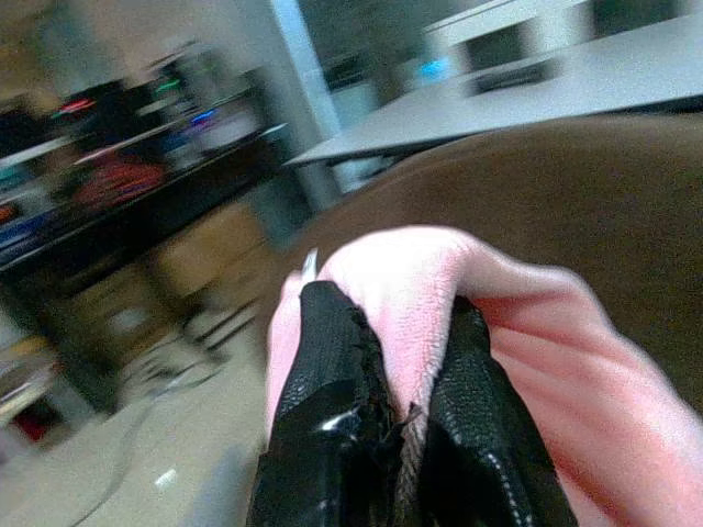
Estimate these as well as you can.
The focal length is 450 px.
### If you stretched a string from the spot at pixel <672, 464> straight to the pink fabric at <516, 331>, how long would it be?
4.1 cm

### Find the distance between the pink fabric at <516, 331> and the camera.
11.7 cm

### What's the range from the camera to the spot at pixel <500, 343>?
11.6 cm

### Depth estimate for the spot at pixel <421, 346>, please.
6.6 cm

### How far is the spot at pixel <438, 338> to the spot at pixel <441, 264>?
1.7 cm

